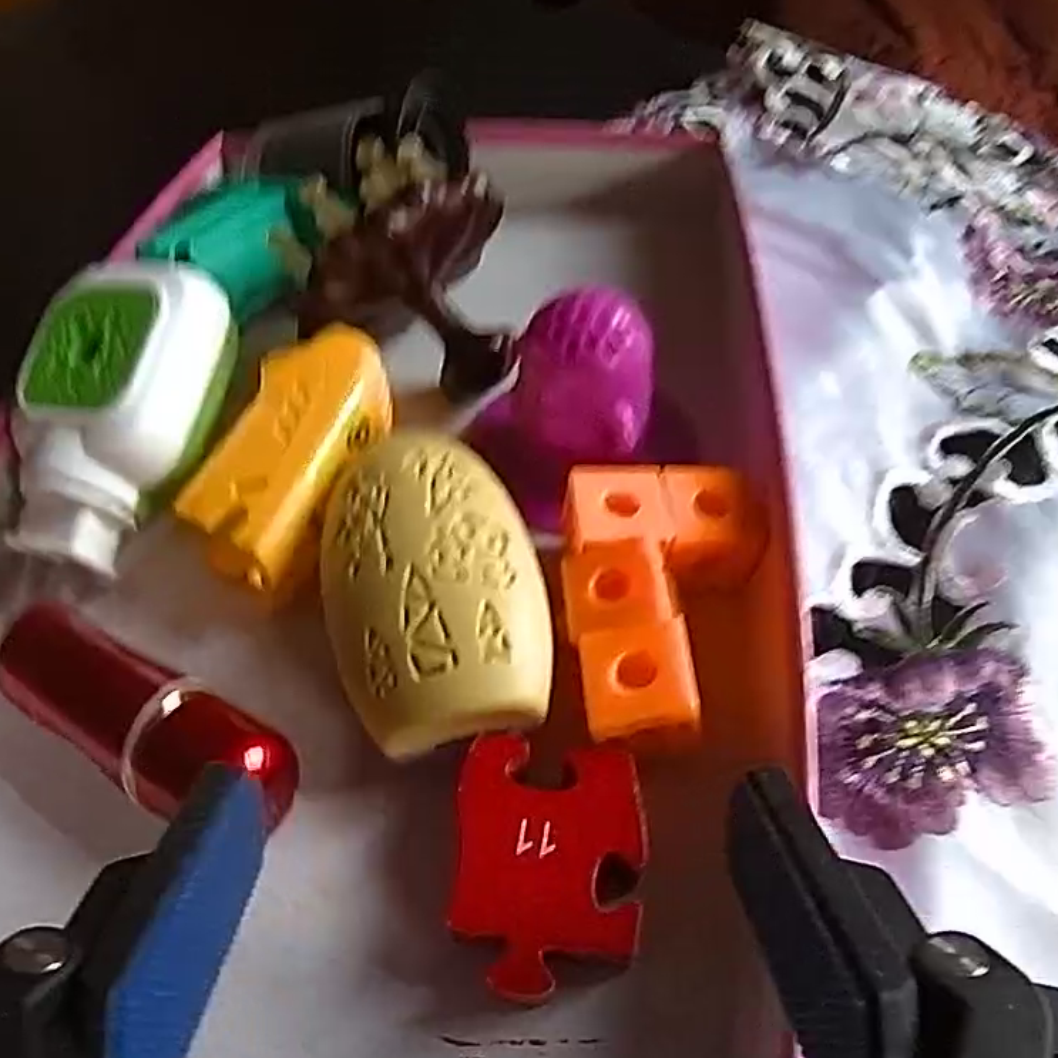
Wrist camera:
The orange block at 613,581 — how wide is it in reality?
0.8 inches
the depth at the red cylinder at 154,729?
5.8 inches
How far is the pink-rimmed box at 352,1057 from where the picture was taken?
5.2 inches
